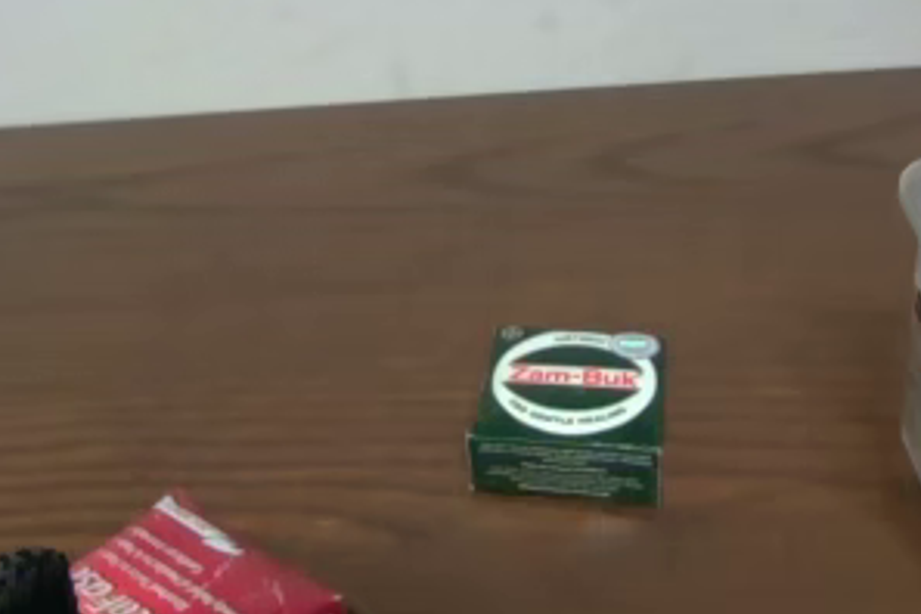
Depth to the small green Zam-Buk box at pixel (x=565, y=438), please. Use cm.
About 32.0 cm.
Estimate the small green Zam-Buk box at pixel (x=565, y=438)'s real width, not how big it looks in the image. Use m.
About 0.059 m.
